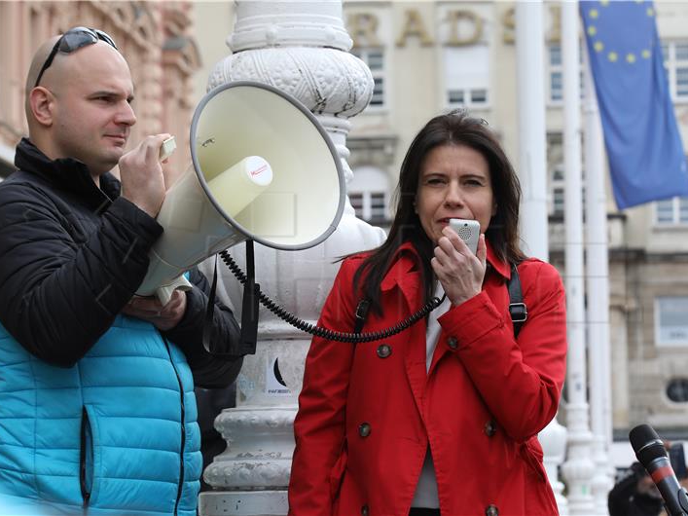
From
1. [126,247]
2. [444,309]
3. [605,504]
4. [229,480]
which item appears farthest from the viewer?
[605,504]

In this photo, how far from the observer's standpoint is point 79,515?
6.31 meters

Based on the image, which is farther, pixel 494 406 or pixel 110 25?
pixel 110 25

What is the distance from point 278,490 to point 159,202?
9.07ft

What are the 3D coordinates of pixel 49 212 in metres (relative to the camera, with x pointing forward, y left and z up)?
(7.12, 0.61, 0.09)

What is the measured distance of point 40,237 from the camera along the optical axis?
6.96 m

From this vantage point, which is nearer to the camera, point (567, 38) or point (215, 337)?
point (215, 337)

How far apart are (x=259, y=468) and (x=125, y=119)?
7.61ft

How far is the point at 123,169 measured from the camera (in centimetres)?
684

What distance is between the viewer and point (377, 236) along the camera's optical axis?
383 inches

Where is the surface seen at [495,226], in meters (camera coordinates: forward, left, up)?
(8.12, -0.36, 0.07)

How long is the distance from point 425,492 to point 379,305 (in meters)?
0.56

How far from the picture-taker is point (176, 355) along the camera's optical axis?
7.55 metres

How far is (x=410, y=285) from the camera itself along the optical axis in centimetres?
794

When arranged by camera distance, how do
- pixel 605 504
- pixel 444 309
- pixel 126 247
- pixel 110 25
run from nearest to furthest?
pixel 126 247, pixel 444 309, pixel 605 504, pixel 110 25

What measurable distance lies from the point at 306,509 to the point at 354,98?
2410 millimetres

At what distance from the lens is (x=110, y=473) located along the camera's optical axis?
276 inches

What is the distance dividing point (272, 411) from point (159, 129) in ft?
184

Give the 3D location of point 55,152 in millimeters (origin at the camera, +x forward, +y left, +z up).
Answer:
(7447, 625, 229)

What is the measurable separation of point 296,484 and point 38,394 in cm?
104

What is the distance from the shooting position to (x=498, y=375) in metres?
7.34

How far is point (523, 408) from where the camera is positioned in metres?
7.36

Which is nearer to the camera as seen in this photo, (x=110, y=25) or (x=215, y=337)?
(x=215, y=337)
